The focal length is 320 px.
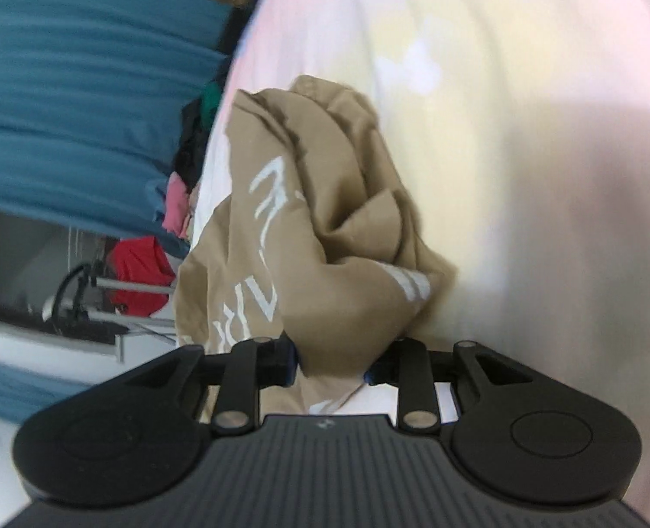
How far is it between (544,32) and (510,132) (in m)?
0.039

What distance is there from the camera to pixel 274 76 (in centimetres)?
25.1

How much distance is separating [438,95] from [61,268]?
1.982 metres

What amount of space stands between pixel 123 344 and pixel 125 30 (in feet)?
5.408

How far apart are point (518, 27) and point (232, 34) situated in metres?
1.512

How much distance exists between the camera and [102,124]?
1.093m

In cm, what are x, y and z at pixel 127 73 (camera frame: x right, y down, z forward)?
(-89.3, -84.4, 105.2)

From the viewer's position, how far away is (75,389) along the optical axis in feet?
4.659

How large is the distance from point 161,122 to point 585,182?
1.552 m

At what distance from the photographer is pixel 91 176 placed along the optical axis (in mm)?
1127

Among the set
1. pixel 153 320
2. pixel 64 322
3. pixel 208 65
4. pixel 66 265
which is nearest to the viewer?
pixel 64 322

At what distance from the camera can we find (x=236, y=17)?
1106mm

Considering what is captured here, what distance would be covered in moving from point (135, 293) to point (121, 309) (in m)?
0.103

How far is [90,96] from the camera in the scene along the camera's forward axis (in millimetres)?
1004

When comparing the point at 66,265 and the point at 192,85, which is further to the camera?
the point at 66,265

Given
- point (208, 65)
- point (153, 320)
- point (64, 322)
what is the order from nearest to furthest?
1. point (64, 322)
2. point (153, 320)
3. point (208, 65)

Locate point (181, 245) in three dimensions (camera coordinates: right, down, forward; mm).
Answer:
(-623, -76, 1300)

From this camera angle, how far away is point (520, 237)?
0.252ft

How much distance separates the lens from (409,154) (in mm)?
114

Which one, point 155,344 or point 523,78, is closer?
point 523,78

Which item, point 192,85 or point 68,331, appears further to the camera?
point 68,331

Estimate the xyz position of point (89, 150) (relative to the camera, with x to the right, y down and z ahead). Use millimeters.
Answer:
(-1058, -497, 1087)

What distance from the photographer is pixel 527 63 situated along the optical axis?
0.069m
